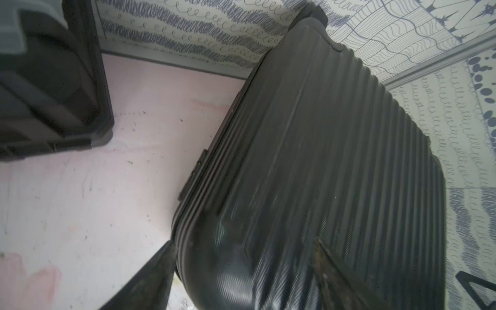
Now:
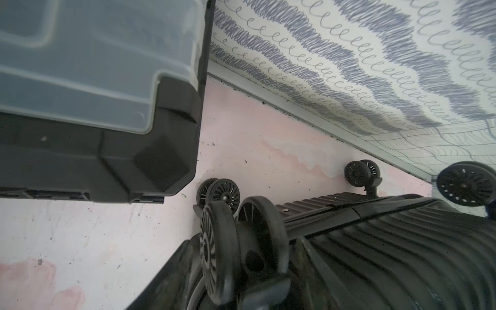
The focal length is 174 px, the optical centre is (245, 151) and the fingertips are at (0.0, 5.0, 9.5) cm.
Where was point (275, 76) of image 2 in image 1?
[182, 39]
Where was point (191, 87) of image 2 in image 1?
[53, 20]
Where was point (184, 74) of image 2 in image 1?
[42, 8]
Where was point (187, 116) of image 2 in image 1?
[60, 43]
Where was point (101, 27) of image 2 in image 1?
out of view
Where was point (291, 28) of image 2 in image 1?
out of view
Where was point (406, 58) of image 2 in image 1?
out of view
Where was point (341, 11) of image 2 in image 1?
out of view
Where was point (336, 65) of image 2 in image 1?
[219, 10]
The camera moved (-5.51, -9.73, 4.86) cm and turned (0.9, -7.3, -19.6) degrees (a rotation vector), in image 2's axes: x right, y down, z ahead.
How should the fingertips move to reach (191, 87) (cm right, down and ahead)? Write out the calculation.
Same point in image 1: (53, 20)
Lens distortion: small
Without the rotation = (53, 20) rotated by (-0.9, 7.3, 19.6) degrees = (144, -10)
Shift in y = -10 - 87 = -97 px
Pixels from centre = -10 - 151 = -161 px
Depth = (focal length * move down - pixels from centre * move ahead) / shift = (174 * (-9.73) - (-161) * 4.86) / (-97) = (-1693.02 - (-782.46)) / (-97) = -910.56 / (-97) = 9.4 cm
Right of the camera: about -2.9 cm
Down from the camera: about -3.2 cm
Offset = (right, down, depth) - fingertips = (-2.9, -3.2, 9.4) - (0.0, 5.0, 9.5) = (-2.9, -8.2, -0.1) cm
Between the fingers? no
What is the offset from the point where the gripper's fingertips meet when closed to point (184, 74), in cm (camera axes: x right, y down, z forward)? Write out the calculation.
Same point in image 1: (42, 8)
Lens distortion: small
Without the rotation = (42, 8) rotated by (-0.9, 7.3, 19.6) degrees = (139, -22)
Shift in y = -22 - 74 = -96 px
Pixels from centre = -22 - 151 = -173 px
Depth = (focal length * move down - pixels from centre * move ahead) / shift = (174 * (-9.73) - (-173) * 4.86) / (-96) = (-1693.02 - (-840.78)) / (-96) = -852.24 / (-96) = 8.9 cm
Right of the camera: about -3.1 cm
Down from the camera: about -3.7 cm
Offset = (right, down, depth) - fingertips = (-3.1, -3.7, 8.9) - (0.0, 5.0, 9.5) = (-3.1, -8.7, -0.6) cm
Between the fingers? no
